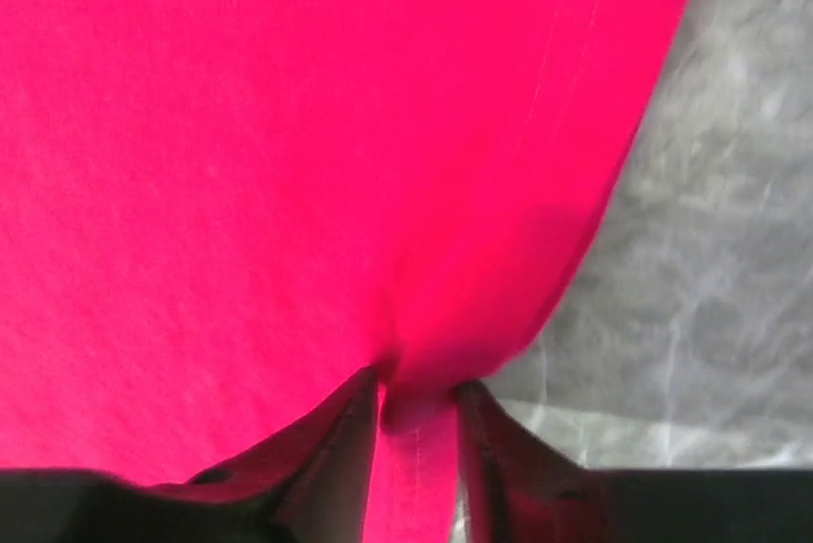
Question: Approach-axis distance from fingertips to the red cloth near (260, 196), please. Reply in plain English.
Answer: Along the gripper's pointing direction, the red cloth near (260, 196) lies ahead of the fingertips by 0.9 in.

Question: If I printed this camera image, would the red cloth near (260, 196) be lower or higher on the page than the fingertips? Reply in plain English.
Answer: The red cloth near (260, 196) is higher in the camera image.

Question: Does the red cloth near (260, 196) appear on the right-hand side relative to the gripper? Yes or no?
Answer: no

